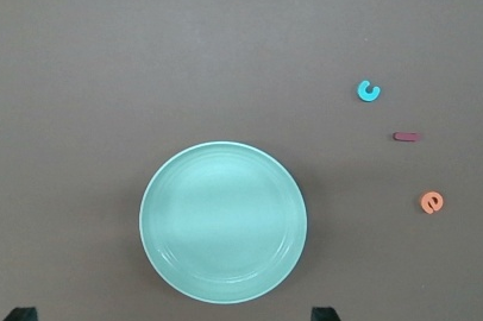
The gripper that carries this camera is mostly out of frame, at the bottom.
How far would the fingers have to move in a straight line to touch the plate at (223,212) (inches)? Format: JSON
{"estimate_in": 16}
